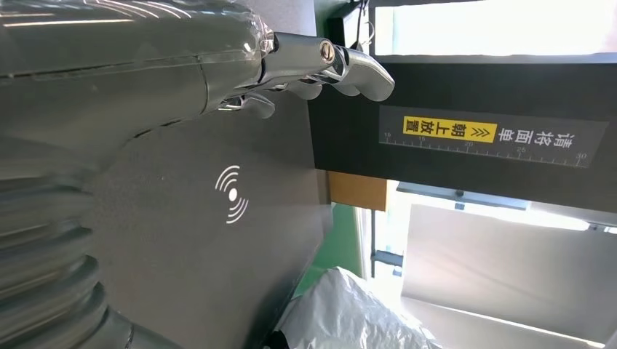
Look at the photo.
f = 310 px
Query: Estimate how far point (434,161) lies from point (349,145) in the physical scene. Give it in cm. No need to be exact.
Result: The distance from point (349,145) to point (434,161) is 10 cm.
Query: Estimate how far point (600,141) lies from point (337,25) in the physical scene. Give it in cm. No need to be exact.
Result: The distance from point (337,25) to point (600,141) is 36 cm.
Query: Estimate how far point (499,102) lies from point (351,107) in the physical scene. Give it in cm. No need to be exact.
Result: The distance from point (351,107) to point (499,102) is 15 cm.
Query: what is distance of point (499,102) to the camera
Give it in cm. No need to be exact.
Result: Seen from the camera, point (499,102) lies at a depth of 30 cm.
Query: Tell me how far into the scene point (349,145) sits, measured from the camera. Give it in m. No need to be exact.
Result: Along the camera's viewing axis, point (349,145) is 0.40 m out.
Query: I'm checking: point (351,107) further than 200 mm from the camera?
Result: Yes.
